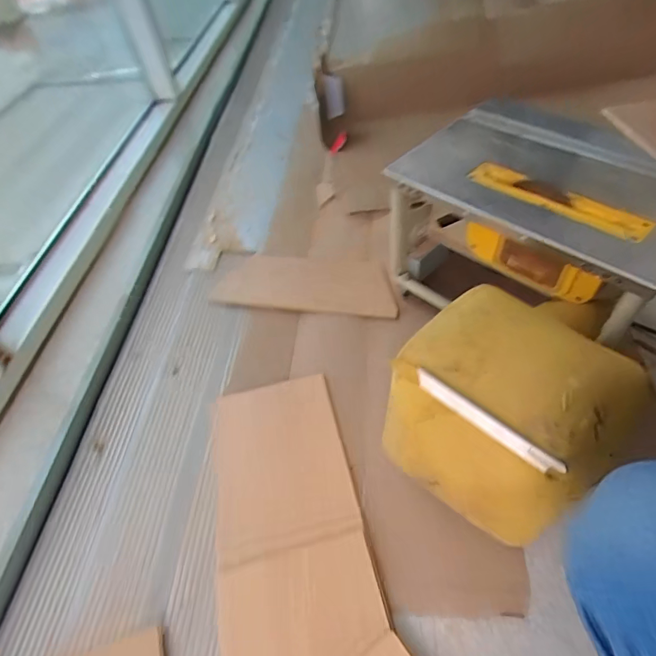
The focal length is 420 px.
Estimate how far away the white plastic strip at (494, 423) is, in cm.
41.8
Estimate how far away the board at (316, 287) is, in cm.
88.8
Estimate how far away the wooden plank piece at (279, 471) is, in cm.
65.5
